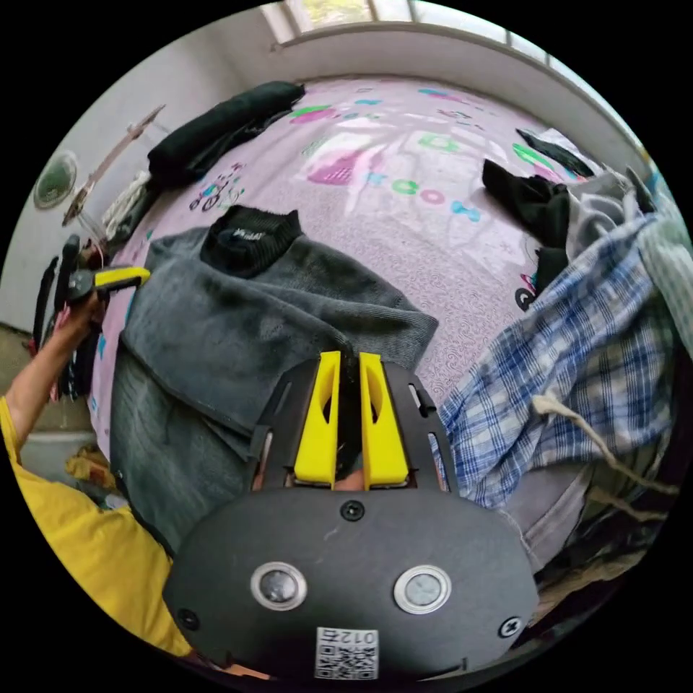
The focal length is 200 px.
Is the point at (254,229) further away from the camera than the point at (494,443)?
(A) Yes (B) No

(A)

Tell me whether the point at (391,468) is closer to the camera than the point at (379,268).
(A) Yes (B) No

(A)

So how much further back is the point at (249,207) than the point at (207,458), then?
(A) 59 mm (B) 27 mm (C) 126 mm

(A)

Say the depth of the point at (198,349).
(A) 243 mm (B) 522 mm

(A)

